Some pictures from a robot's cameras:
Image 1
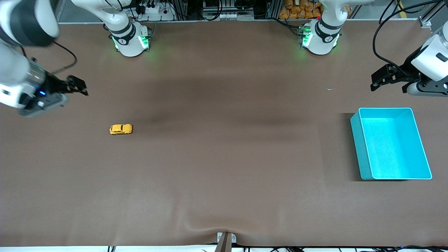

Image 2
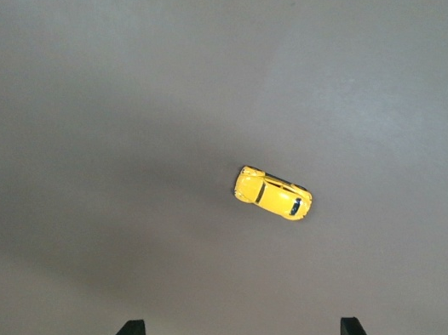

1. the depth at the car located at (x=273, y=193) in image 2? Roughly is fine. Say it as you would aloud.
Forty-two centimetres.
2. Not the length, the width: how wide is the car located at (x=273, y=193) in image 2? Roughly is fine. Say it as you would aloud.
Four centimetres.
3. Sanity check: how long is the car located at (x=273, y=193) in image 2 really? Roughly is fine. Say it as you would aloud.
Ten centimetres.
